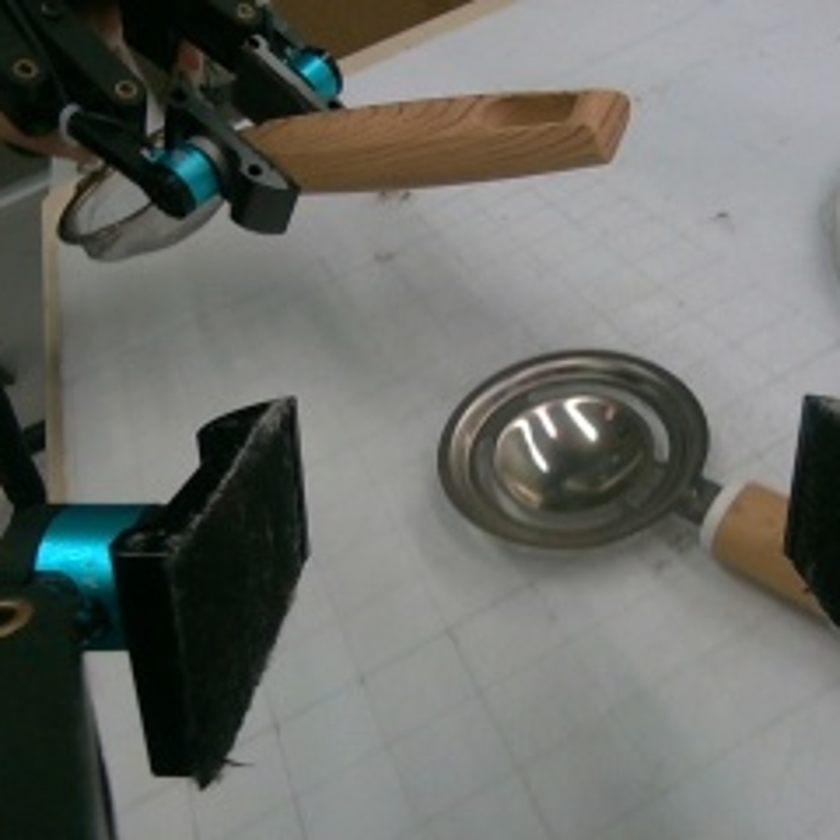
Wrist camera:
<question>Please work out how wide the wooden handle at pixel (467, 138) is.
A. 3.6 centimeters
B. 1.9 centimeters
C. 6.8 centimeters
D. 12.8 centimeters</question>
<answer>B</answer>
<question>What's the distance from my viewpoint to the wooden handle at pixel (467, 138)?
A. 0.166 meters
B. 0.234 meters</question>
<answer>A</answer>
